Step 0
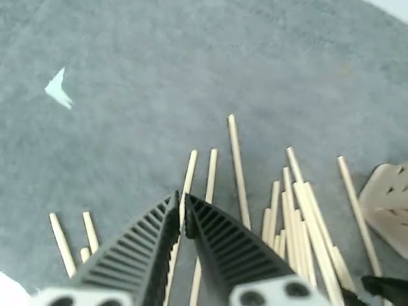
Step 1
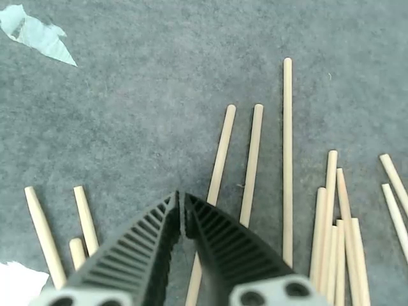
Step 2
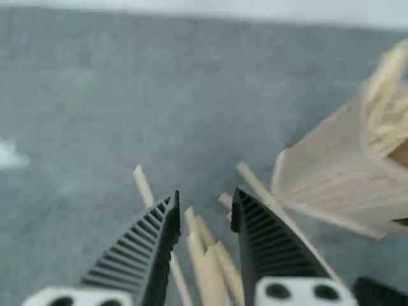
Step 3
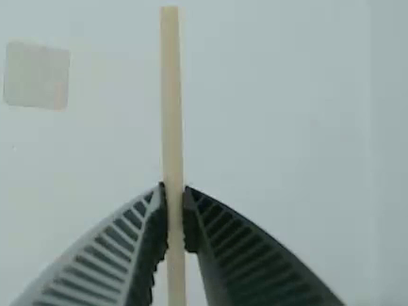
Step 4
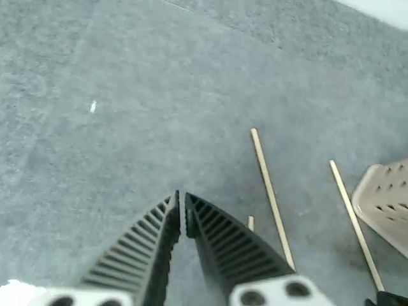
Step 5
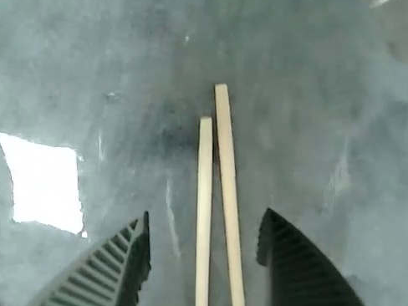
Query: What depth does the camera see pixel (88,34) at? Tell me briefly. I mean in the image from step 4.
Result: Estimated at 322 mm.
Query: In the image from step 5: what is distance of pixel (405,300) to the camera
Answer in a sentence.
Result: Its depth is about 187 mm.
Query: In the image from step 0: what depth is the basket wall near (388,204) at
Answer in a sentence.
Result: The depth is 260 mm.
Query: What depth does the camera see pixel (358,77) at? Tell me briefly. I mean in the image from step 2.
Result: 416 mm or so.
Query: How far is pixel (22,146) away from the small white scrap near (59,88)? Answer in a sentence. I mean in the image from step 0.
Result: I'd say 56 mm.
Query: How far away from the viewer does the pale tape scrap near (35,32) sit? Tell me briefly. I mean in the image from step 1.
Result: About 165 mm from the camera.
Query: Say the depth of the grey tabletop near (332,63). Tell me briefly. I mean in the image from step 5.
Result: 148 mm or so.
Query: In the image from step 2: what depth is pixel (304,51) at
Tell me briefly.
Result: Around 418 mm.
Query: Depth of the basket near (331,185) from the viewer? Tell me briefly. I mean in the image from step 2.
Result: Close to 245 mm.
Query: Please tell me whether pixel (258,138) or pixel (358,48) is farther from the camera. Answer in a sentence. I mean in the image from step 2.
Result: Pixel (358,48), it's more distant.
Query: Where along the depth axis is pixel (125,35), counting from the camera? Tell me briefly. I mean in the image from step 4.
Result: Around 330 mm.
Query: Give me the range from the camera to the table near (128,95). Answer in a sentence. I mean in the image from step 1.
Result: I'd estimate 172 mm.
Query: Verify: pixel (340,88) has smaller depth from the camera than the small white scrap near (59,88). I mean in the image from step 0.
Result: Nope.
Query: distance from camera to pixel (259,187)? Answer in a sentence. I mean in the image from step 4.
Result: I'd say 315 mm.
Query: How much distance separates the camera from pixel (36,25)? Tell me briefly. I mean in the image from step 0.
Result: Roughly 251 mm.
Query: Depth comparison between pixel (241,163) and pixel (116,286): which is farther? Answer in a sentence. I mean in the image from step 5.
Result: It would be pixel (241,163).
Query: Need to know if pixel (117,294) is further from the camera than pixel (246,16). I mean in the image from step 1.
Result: Nope.
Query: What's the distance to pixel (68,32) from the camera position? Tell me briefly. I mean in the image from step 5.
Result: Looks like 134 mm.
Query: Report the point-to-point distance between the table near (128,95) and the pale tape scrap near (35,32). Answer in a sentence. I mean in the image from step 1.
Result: It's about 62 mm.
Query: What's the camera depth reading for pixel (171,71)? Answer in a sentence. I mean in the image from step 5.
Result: Pixel (171,71) sits about 142 mm away.
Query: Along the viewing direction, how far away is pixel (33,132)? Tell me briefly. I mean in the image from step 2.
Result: Somewhere near 309 mm.
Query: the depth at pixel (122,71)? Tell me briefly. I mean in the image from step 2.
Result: Estimated at 356 mm.
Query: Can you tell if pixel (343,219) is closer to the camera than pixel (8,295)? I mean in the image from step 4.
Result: Nope.
